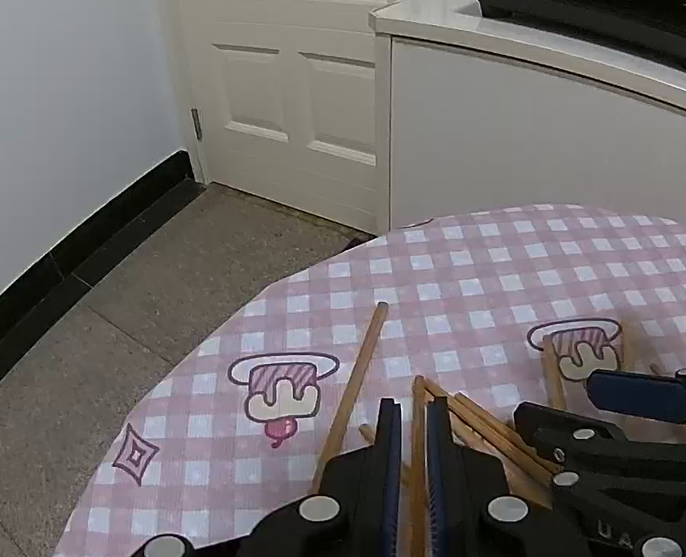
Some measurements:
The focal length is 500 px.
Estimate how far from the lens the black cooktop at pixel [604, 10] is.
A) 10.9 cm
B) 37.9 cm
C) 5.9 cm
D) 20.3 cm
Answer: B
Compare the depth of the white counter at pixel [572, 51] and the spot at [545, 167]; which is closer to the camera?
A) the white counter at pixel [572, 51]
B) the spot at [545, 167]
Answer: A
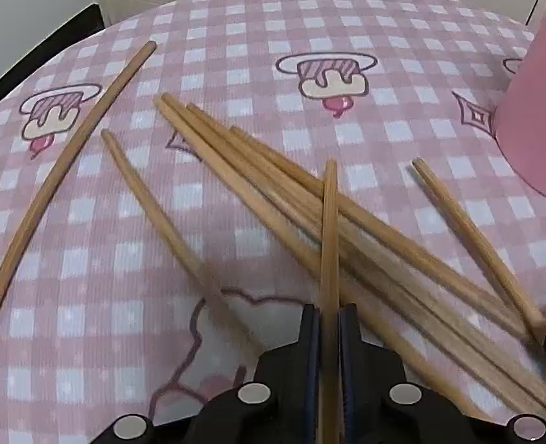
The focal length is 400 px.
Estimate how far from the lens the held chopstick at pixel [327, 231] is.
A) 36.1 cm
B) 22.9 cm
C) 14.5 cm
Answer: C
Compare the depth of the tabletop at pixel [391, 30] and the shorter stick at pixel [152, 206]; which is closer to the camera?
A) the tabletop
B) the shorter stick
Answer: B
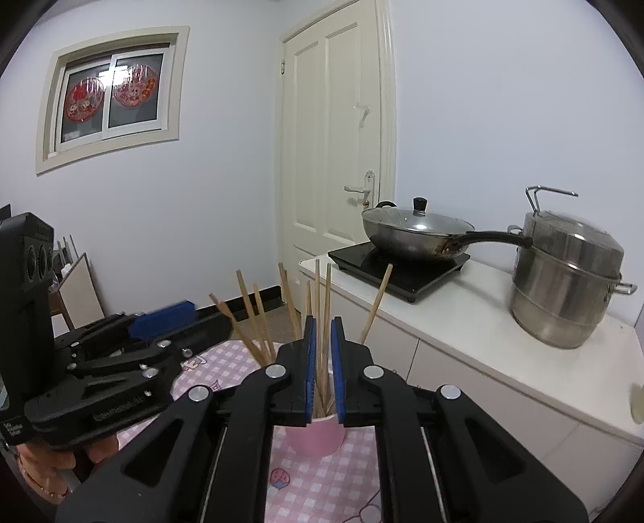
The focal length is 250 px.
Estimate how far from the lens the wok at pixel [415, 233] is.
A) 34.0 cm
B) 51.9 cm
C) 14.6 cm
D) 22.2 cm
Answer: B
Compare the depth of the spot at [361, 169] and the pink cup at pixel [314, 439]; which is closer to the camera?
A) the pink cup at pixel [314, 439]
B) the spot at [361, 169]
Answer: A
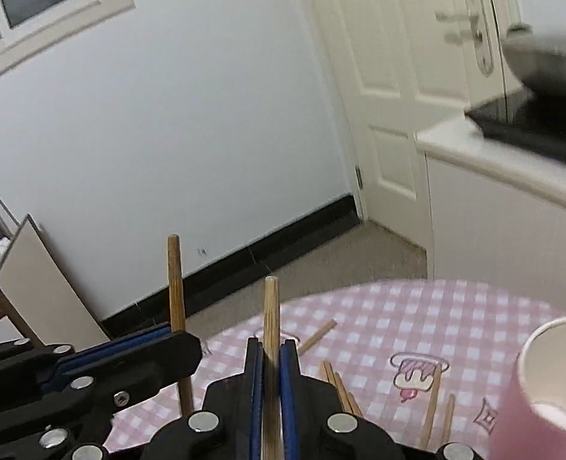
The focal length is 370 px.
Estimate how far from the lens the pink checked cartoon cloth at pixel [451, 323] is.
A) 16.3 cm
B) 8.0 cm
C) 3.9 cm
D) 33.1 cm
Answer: D
